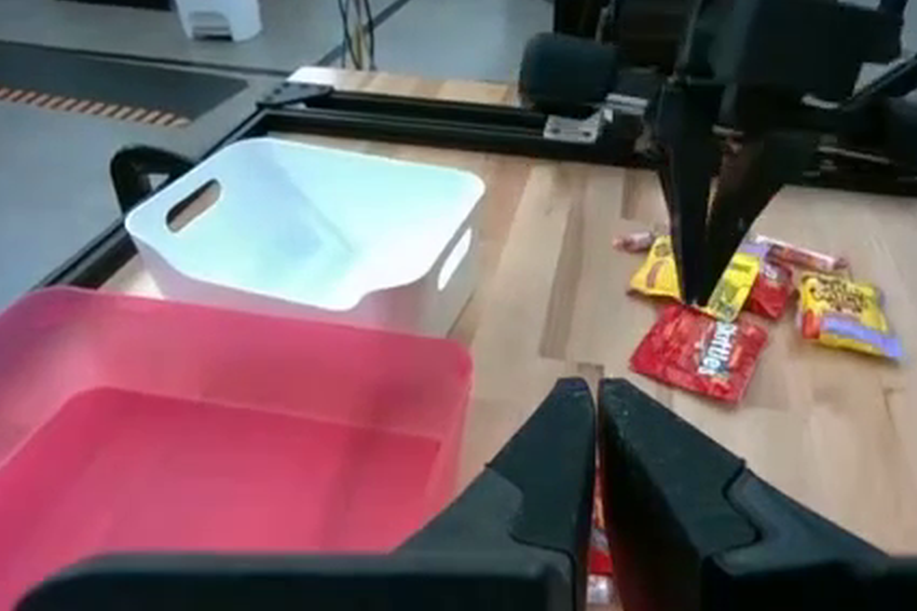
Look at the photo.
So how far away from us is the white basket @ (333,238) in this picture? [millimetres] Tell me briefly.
Measured from the camera, the white basket @ (333,238) is 533 millimetres away.
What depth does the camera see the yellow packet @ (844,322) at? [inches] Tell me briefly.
The yellow packet @ (844,322) is at a depth of 18.6 inches.
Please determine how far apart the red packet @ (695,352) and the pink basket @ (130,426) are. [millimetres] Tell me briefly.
The straight-line distance between the red packet @ (695,352) and the pink basket @ (130,426) is 342 millimetres.
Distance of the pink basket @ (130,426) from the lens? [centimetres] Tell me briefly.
The z-distance from the camera to the pink basket @ (130,426) is 39.3 centimetres.
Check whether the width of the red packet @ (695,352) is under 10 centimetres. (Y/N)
Y
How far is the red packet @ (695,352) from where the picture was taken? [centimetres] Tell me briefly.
The red packet @ (695,352) has a depth from the camera of 45.6 centimetres.
